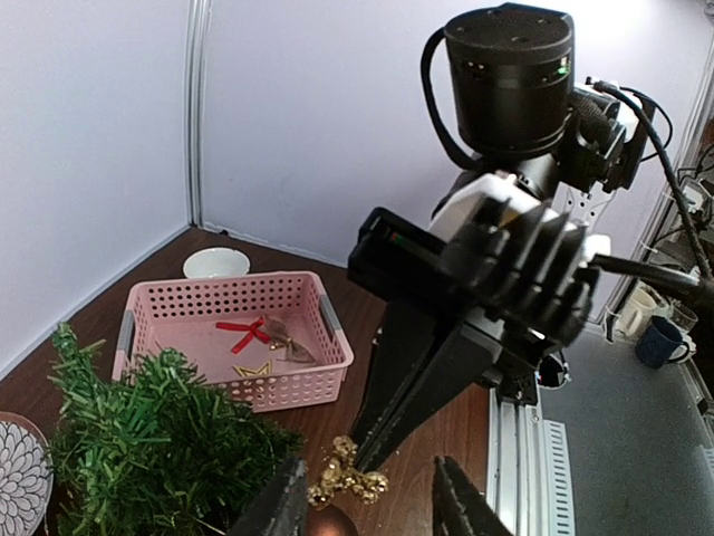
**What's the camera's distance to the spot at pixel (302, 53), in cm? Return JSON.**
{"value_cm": 63.6}

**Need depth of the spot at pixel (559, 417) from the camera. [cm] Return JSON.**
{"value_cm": 51.2}

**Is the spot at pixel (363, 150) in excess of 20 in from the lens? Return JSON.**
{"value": true}

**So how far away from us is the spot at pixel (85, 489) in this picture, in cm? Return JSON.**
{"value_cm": 10.2}

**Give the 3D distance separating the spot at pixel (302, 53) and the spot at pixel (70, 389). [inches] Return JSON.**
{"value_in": 27.6}

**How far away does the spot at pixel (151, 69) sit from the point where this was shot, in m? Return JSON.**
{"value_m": 0.578}

